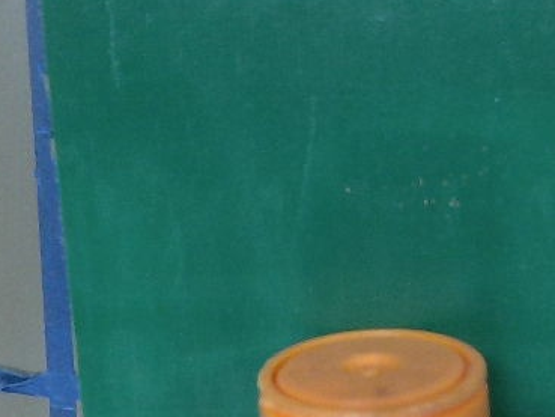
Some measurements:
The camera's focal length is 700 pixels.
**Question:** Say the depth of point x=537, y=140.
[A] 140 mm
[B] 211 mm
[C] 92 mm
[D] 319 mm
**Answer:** A

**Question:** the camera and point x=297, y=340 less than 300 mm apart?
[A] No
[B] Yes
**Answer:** B

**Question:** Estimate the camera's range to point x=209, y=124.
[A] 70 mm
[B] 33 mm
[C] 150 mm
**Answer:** C

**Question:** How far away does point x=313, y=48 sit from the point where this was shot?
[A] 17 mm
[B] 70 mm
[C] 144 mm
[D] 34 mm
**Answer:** C

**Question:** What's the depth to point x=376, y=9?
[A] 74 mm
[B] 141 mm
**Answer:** B

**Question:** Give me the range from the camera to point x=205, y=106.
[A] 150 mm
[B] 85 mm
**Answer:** A

